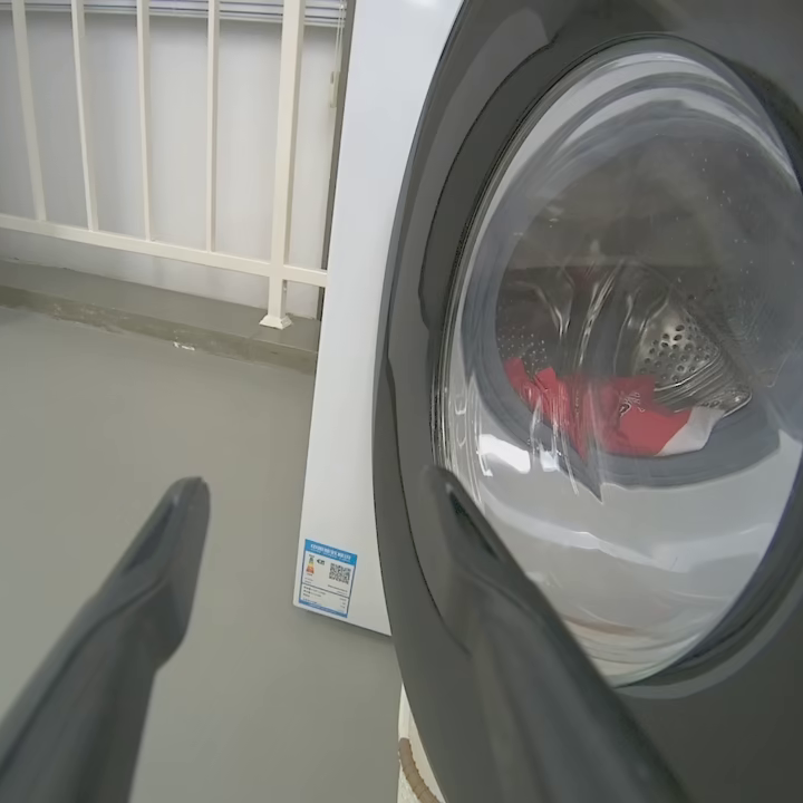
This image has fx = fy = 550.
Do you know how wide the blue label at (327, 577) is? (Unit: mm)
62 millimeters

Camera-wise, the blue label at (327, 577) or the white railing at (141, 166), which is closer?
the blue label

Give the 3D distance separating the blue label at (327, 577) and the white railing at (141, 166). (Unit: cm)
98.2 centimeters

